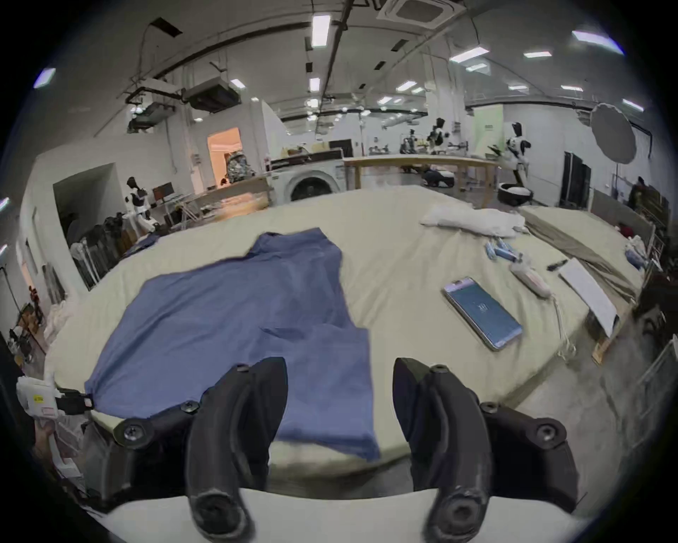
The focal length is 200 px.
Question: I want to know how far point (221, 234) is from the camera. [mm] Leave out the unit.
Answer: 785

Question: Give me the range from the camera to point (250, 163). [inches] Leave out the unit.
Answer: 209.3

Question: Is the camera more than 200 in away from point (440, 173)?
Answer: No

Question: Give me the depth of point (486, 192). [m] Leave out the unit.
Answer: 1.836

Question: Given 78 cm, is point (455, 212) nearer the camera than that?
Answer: Yes

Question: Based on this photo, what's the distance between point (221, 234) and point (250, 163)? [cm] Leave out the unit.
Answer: 598.8

